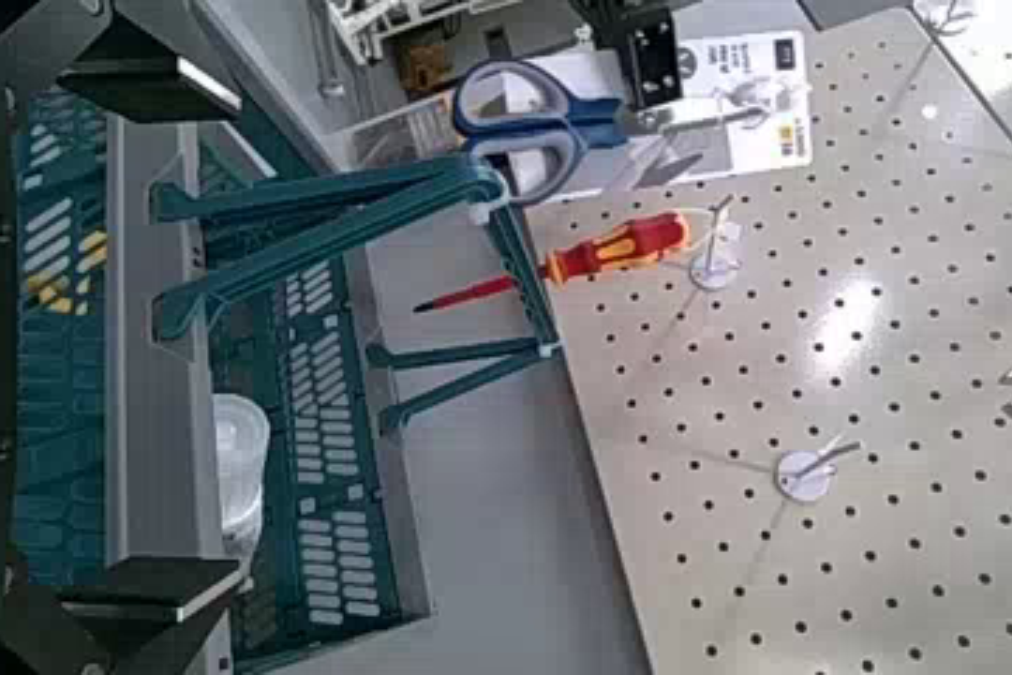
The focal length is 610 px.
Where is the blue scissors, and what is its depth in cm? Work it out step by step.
Position in the image: (572, 127)
Edges: (496, 59), (574, 169)
Apparent size = sqrt((574 - 496)^2 + (169 - 59)^2) = 135 px
Actual size: about 6.9 cm
Depth = focal length * actual size / apparent size = 610 * 6.9 / 135 = 31.2 cm
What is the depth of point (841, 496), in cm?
40.9
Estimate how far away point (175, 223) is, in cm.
22.2
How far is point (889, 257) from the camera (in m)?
0.471
